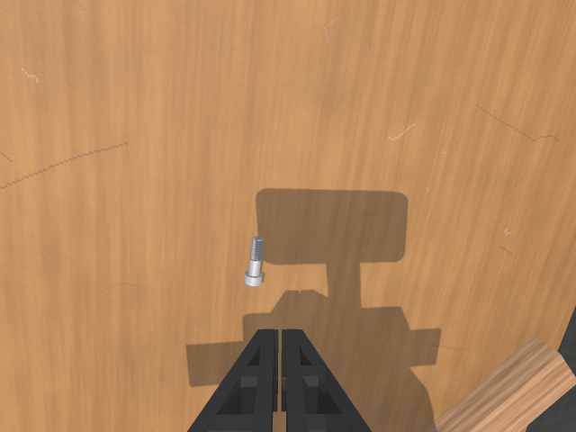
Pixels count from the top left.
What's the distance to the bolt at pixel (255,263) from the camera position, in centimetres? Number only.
14.0

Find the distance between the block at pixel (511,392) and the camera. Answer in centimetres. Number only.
18.7

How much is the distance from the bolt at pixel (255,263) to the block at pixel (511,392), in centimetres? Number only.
16.7

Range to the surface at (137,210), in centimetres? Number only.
13.0

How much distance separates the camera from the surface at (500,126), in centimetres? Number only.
15.3

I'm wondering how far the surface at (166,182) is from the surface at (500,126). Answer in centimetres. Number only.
15.0

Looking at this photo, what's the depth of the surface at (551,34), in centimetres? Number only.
14.6

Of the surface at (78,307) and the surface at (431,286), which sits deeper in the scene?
surface at (431,286)

